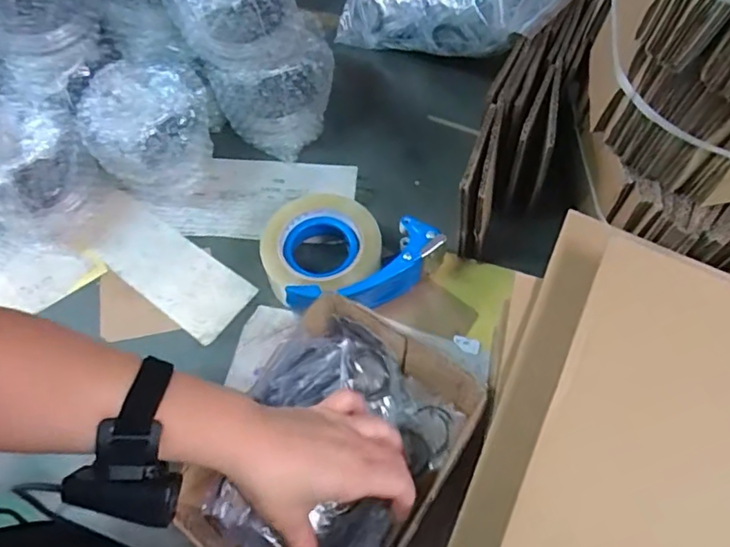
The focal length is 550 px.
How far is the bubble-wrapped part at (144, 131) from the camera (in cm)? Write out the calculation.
Opposite edges: (148, 62), (149, 201)
True span ~ 15.0 cm
Span in pixels = sqrt((149 - 148)**2 + (201 - 62)**2) = 139 px
Depth = focal length * true span / span in pixels = 550 * 15.0 / 139 = 59.4 cm
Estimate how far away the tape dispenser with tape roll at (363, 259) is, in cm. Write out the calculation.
Opposite edges: (259, 246), (445, 240)
True span ~ 18.1 cm
Span in pixels = sqrt((445 - 259)**2 + (246 - 240)**2) = 186 px
Depth = focal length * true span / span in pixels = 550 * 18.1 / 186 = 53.5 cm
